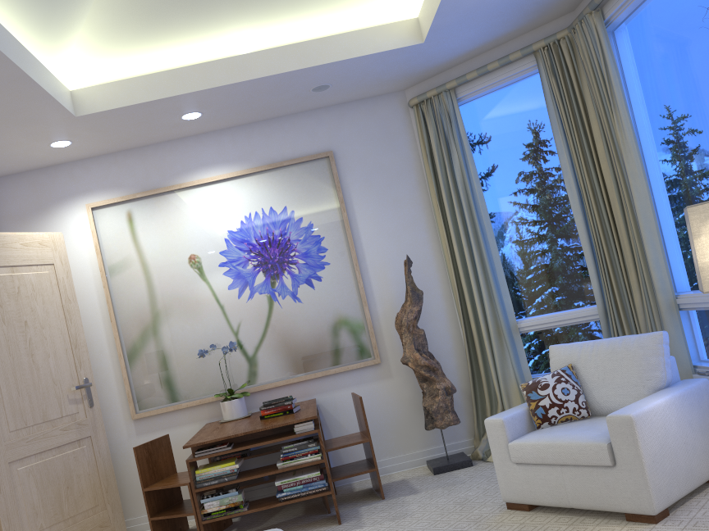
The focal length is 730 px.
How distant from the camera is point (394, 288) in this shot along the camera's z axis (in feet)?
16.1

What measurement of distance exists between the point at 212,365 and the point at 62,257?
118cm

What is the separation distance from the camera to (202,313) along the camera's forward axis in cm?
479

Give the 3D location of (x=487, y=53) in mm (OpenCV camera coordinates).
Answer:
(822, -1316, 4600)

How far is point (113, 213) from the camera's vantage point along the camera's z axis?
4.81 m

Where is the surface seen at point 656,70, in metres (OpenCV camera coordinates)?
(1.49, -0.96, 3.67)

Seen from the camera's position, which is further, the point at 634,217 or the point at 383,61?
the point at 383,61

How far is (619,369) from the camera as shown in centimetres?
341

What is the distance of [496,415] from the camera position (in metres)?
3.53

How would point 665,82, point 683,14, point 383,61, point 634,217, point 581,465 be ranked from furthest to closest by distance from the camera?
point 383,61, point 634,217, point 665,82, point 683,14, point 581,465

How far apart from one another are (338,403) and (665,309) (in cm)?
210

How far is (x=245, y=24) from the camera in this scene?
410 cm

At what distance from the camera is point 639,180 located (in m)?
3.83

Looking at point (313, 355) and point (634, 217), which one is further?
point (313, 355)

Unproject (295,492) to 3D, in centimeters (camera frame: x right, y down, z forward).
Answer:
(-32, 122, 386)

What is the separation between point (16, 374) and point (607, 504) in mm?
3199

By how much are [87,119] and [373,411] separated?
100 inches

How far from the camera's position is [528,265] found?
463cm

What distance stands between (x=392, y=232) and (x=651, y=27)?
1989 mm

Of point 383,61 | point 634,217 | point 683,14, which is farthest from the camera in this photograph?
point 383,61

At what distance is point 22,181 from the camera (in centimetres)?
480

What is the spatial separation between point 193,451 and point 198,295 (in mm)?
1149
